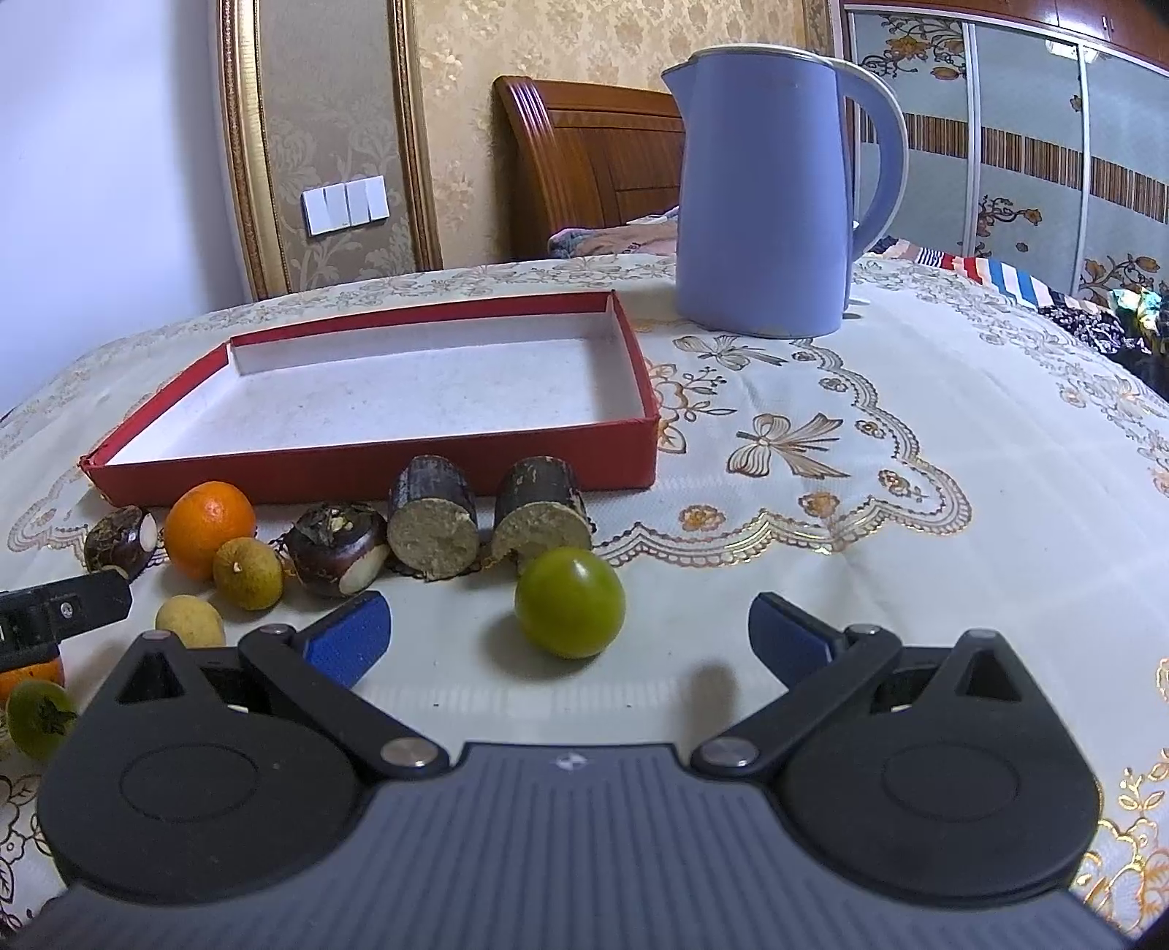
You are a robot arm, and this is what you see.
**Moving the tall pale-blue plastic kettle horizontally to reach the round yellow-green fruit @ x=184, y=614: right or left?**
Left

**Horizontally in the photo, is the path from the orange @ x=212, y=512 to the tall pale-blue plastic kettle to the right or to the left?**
Right

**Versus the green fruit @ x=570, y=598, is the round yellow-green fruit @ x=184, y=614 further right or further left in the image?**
Left

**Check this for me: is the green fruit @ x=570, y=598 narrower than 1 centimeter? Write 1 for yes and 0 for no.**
0

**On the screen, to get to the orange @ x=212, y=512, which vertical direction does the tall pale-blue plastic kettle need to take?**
Down

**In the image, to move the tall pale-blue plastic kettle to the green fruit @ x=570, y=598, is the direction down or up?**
Down

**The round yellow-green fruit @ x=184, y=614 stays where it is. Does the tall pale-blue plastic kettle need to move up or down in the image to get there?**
Down

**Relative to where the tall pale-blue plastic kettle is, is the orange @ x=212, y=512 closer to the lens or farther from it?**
Closer

